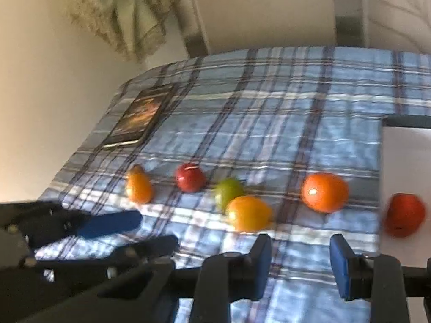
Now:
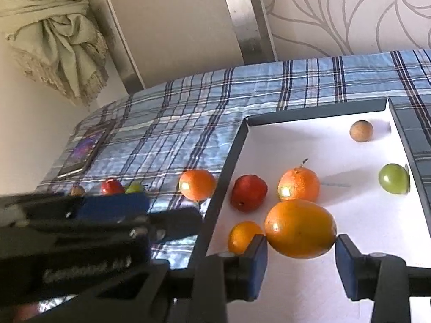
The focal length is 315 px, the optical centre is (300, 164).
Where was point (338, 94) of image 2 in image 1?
out of view
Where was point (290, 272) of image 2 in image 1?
out of view
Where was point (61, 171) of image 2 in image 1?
[108, 138]
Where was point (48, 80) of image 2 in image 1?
[99, 28]
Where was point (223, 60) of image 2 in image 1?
[313, 36]
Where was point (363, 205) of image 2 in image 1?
out of view
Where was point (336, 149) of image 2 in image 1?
out of view
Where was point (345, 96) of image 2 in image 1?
out of view
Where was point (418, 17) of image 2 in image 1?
out of view
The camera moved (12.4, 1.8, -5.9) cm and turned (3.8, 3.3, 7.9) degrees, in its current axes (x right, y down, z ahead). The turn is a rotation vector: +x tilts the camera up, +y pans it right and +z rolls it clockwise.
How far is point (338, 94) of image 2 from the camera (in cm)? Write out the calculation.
Match in image 1: out of view, so can't triangulate
Depth ≈ 45.3 cm
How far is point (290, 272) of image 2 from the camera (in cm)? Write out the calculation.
Match in image 1: out of view, so can't triangulate
Depth ≈ 23.6 cm
